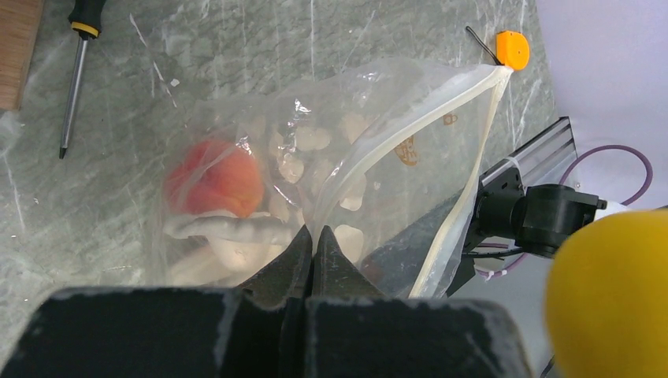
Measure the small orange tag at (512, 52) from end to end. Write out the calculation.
True size ~ 5.6 cm
Edge pixels: (512, 31), (512, 68)
Size in pixels = 68 - 31 = 37 px
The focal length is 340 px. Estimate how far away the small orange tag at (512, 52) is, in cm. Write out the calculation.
Depth = focal length * true size / size in pixels = 340 * 5.6 / 37 = 51.5 cm
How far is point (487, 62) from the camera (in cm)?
50.9
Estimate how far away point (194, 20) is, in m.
0.307
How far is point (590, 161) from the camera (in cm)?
63.5
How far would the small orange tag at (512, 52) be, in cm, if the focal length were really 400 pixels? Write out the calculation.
Depth = focal length * true size / size in pixels = 400 * 5.6 / 37 = 60.5 cm
